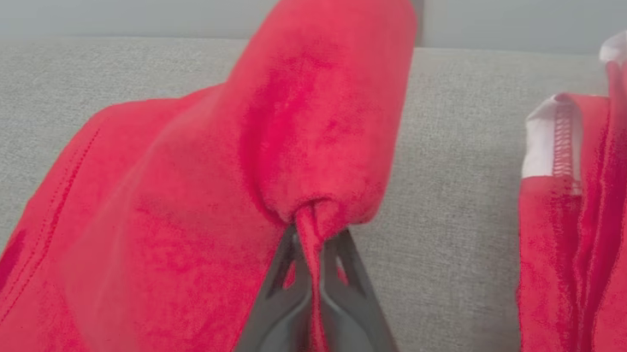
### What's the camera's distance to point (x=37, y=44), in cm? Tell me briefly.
Point (x=37, y=44) has a depth from the camera of 36.3 cm.

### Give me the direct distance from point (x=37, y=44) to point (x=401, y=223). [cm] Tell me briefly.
Point (x=401, y=223) lies at a distance from point (x=37, y=44) of about 35.9 cm.

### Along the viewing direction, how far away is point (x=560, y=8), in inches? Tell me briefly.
The z-distance from the camera to point (x=560, y=8) is 18.9 in.

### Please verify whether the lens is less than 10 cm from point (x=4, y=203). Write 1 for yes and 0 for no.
0

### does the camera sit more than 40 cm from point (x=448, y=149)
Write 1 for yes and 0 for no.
0

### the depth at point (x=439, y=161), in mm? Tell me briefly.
In camera coordinates, point (x=439, y=161) has a depth of 211 mm.

